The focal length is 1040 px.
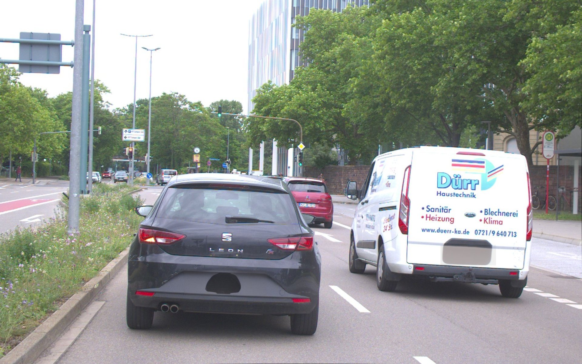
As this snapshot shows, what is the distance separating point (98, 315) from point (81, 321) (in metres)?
0.58

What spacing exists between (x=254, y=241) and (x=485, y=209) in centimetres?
528

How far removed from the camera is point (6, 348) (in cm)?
808

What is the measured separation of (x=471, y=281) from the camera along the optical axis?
12734 millimetres

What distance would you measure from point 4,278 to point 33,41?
36.0 metres

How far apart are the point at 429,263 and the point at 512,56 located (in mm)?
38663

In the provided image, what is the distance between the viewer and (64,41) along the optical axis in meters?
45.5

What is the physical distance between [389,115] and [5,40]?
2660cm

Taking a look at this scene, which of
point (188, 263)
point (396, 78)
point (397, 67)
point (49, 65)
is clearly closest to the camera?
point (188, 263)

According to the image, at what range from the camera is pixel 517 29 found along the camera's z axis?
46.9 meters

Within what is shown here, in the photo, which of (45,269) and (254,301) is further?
(45,269)

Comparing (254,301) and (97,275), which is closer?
(254,301)

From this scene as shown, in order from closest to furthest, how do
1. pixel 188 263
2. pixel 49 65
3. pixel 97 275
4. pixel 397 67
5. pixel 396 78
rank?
pixel 188 263 → pixel 97 275 → pixel 49 65 → pixel 397 67 → pixel 396 78

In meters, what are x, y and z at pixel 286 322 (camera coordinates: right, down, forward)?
(-0.02, 1.17, 8.44)

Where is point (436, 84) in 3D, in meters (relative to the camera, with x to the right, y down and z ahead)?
(7.98, -5.00, 56.05)

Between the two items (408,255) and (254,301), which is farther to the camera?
(408,255)

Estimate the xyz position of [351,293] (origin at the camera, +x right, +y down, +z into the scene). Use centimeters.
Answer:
(82, 151, 1364)

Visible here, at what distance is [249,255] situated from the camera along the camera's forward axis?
329 inches

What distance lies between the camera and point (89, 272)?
12.6 m

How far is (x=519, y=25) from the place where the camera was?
4706cm

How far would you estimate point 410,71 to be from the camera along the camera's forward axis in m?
50.2

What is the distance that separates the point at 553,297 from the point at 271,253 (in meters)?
7.56

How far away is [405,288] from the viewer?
1344 centimetres
